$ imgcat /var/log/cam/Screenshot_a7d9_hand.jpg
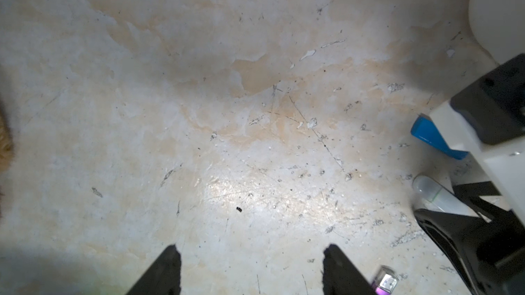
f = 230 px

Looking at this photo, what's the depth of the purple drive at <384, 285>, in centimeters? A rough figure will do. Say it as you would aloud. Twenty-two centimetres
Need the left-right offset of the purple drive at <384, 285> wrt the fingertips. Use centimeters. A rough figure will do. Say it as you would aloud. Right twelve centimetres
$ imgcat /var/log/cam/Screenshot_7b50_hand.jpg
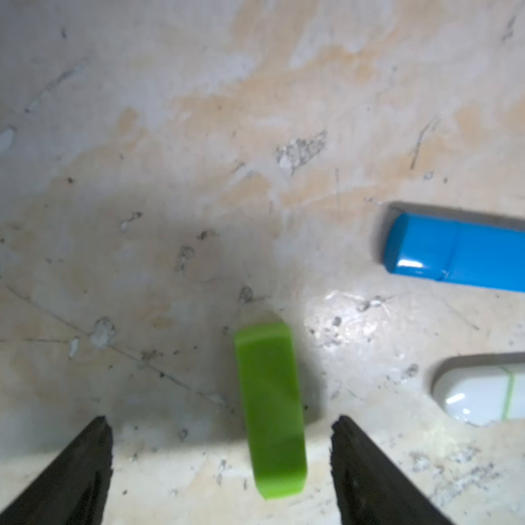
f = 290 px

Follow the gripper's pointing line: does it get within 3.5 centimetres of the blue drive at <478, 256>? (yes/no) No
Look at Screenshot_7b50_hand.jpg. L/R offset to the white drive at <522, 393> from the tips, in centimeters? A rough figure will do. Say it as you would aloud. Right nine centimetres
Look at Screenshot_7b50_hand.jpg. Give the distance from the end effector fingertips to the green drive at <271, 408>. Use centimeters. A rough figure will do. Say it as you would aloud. Two centimetres
